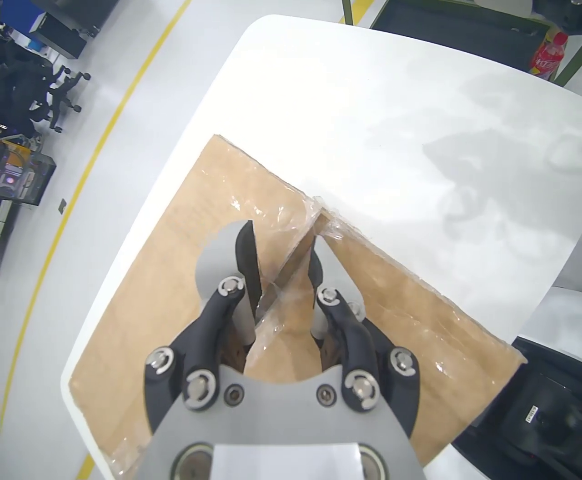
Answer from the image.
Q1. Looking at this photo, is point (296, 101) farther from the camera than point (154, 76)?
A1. No

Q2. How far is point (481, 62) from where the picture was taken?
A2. ~25.0 centimetres

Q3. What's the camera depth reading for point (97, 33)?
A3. ~205.3 centimetres

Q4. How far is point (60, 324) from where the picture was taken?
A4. ~153.0 centimetres

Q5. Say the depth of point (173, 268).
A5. ~17.4 centimetres

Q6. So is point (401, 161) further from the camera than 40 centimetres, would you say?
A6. No

